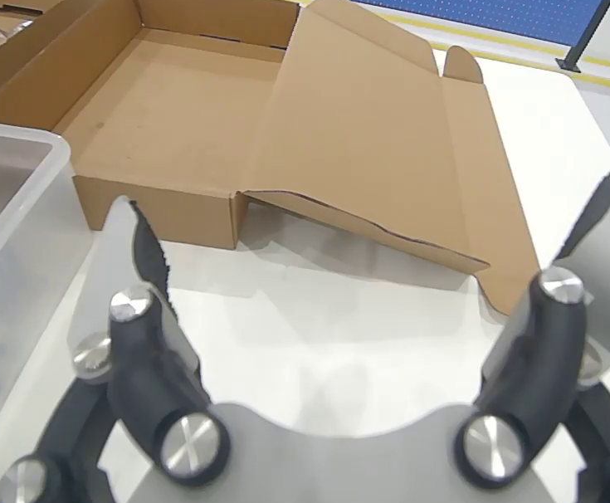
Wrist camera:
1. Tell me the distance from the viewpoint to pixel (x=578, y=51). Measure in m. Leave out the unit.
2.124
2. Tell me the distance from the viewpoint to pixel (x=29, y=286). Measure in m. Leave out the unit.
0.261
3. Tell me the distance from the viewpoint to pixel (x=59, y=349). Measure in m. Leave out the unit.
0.285
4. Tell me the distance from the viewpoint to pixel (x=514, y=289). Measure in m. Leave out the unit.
0.319
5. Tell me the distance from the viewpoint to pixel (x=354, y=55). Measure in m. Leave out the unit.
0.432
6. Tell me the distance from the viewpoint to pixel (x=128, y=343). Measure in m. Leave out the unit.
0.078
